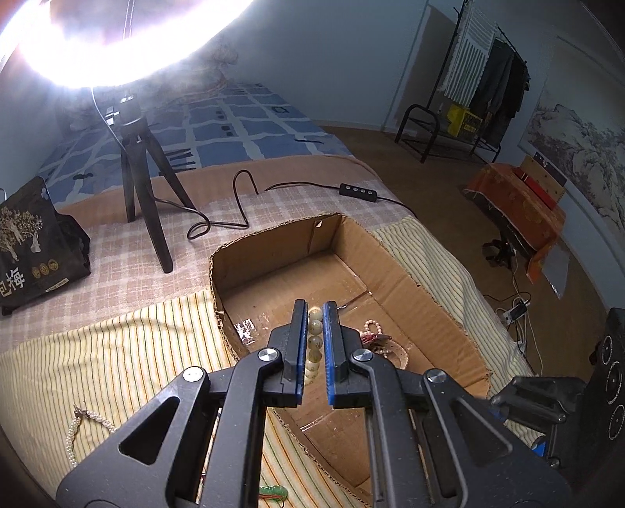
Q: What's the z-distance of point (347, 371) from the camera?
A: 7.4 centimetres
Q: Between point (422, 75) and point (324, 424), what's closest to the camera?
A: Point (324, 424)
Q: Report the point-to-point distance between point (452, 122) and point (190, 389).
A: 222.1 centimetres
Q: How far are point (422, 75) and point (213, 187) from each other?
A: 213.0 centimetres
Q: does point (213, 187) sit further than 20 centimetres away from the lens
(yes/no)
A: Yes
Q: Point (452, 122) closer than point (190, 389)? (yes/no)
A: No
Q: Report the point-to-point distance between point (347, 371) and point (250, 361).
A: 3.3 centimetres
Q: Let me know the depth of point (250, 361).
A: 7.5 centimetres
